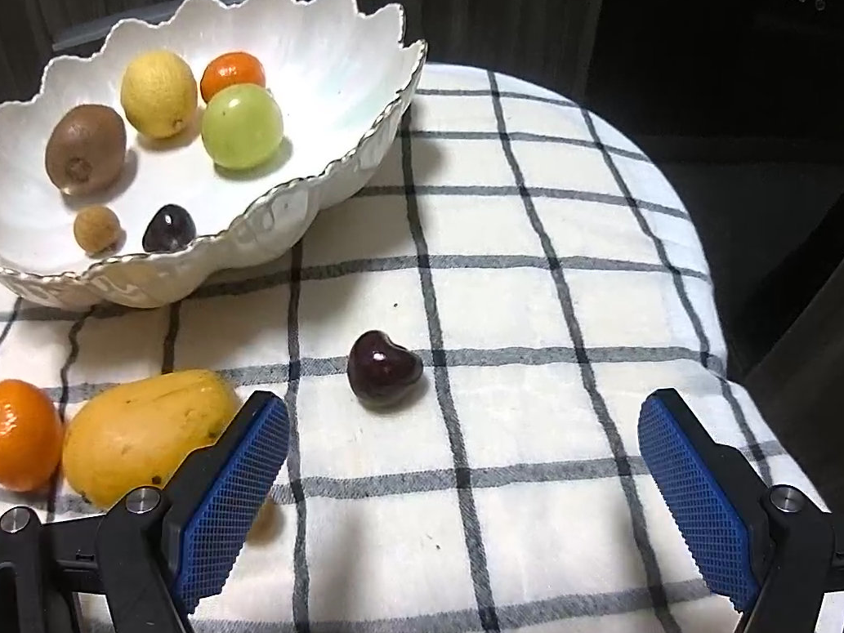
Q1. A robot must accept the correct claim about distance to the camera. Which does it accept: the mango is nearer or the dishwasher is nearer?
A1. the mango is nearer

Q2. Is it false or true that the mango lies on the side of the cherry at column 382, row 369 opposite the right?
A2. true

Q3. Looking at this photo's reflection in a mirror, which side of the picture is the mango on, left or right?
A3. right

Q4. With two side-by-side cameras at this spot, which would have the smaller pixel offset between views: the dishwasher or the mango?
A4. the dishwasher

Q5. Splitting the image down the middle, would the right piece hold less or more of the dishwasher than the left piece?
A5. more

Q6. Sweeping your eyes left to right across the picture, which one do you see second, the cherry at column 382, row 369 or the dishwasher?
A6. the dishwasher

